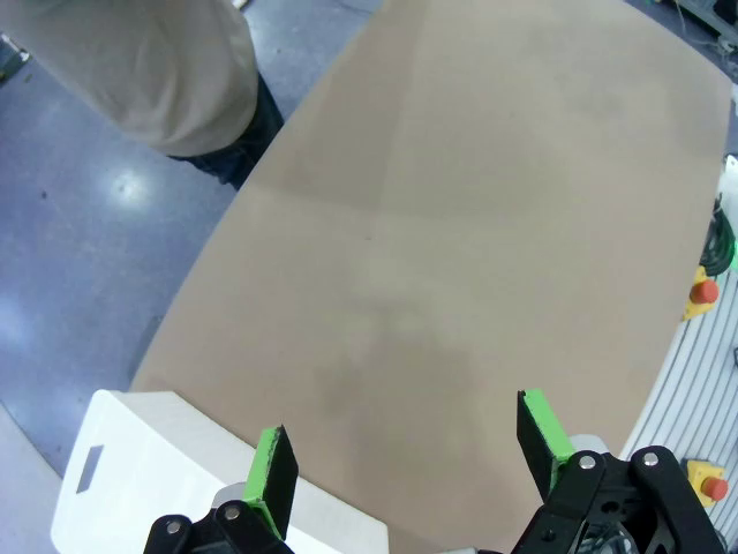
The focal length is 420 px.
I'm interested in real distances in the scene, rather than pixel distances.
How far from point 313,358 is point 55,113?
2329 millimetres

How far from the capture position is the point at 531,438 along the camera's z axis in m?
0.12

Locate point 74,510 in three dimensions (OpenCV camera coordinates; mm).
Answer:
(-356, 275, 361)

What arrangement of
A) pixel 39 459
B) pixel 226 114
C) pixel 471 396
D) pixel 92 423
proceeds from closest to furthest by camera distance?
pixel 92 423
pixel 471 396
pixel 226 114
pixel 39 459

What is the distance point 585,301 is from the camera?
1.549ft

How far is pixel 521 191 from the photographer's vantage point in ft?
1.63

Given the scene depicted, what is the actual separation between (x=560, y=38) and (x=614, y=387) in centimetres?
51.5

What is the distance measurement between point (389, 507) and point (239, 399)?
22.6cm

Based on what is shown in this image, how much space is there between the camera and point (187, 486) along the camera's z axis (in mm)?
471

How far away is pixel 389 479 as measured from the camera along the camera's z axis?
462mm

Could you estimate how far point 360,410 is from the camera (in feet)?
1.56

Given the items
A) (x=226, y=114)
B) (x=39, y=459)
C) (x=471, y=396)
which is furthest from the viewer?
(x=39, y=459)

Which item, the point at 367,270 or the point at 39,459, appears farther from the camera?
the point at 39,459

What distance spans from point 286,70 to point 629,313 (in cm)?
154.0

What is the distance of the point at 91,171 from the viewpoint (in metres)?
1.64

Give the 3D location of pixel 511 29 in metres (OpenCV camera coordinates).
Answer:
(0.217, -0.387, 0.531)

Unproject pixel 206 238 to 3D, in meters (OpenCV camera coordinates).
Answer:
(-0.631, -0.175, 1.540)

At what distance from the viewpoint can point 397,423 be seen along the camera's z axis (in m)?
0.47

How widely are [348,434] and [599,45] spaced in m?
0.68

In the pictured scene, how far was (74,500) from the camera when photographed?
1.185 feet

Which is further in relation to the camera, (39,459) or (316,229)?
(39,459)

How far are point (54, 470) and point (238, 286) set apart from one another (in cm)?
191.0
